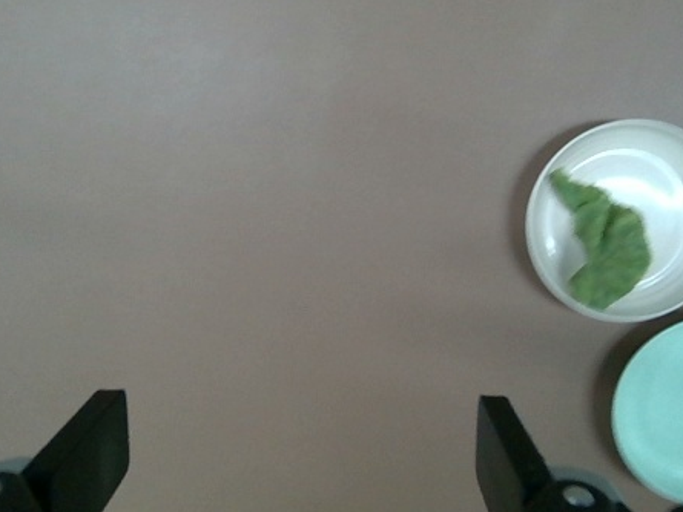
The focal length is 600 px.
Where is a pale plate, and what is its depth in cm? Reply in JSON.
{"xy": [654, 169], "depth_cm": 58.8}
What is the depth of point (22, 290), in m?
0.629
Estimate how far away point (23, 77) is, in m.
0.609
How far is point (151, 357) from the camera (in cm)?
63.1
